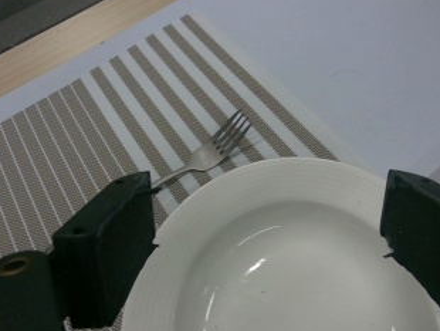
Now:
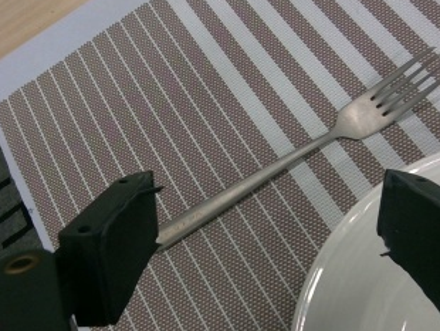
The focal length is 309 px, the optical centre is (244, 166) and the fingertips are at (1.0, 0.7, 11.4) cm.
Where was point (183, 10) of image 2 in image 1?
[94, 90]
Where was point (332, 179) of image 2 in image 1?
[185, 199]
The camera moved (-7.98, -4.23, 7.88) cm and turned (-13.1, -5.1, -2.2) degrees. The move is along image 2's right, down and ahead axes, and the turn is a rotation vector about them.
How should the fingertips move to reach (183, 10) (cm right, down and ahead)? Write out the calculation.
Same point in image 1: (94, 90)
Lens distortion: small
Corrected for the turn = (94, 90) rotated by (13.1, 5.1, 2.2) degrees = (120, 8)
Parallax in x = 120 − 183 = -63 px
Pixels from centre = 120 − 244 = -124 px
Depth = (focal length × move right − pixels from centre × move ahead) ÷ parallax = (309 × (-7.98) − (-124) × 7.88) ÷ (-63) = (-2465.82 − (-977.12)) ÷ (-63) = -1488.7 ÷ (-63) = 23.6 cm
Right of the camera = (x − centre x) × depth ÷ focal length = (183 − 244) × 23.6 ÷ 309 = -4.7 cm
Down from the camera = (y − centre y) × depth ÷ focal length = (10 − 166) × 23.6 ÷ 309 = -11.9 cm
From the fingertips = (right, down, depth) − fingertips = (-4.7, -11.9, 23.6) − (1.0, 0.7, 11.4) = (-5.7, -12.6, 12.2) cm
If I closed now, would that point be between the fingertips? no
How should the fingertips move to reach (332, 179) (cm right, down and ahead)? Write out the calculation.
Same point in image 1: (185, 199)
Lens distortion: small
Corrected for the turn = (185, 199) rotated by (13.1, 5.1, 2.2) degrees = (213, 126)
Parallax in x = 213 − 332 = -119 px
Pixels from centre = 213 − 244 = -31 px
Depth = (focal length × move right − pixels from centre × move ahead) ÷ parallax = (309 × (-7.98) − (-31) × 7.88) ÷ (-119) = (-2465.82 − (-244.28)) ÷ (-119) = -2221.54 ÷ (-119) = 18.7 cm
Right of the camera = (x − centre x) × depth ÷ focal length = (332 − 244) × 18.7 ÷ 309 = 5.3 cm
Down from the camera = (y − centre y) × depth ÷ focal length = (179 − 166) × 18.7 ÷ 309 = 0.8 cm
From the fingertips = (right, down, depth) − fingertips = (5.3, 0.8, 18.7) − (1.0, 0.7, 11.4) = (4.3, 0.1, 7.3) cm
If I closed now, would that point be between the fingertips? no
